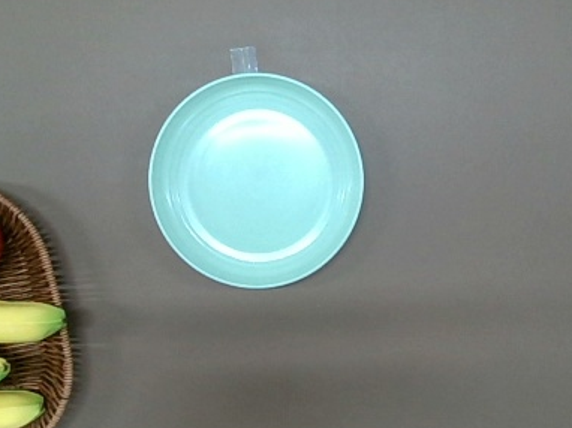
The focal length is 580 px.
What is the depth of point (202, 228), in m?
0.557
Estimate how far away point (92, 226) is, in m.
0.568
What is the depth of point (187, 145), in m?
0.545
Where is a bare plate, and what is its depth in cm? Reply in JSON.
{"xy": [258, 180], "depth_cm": 55.2}
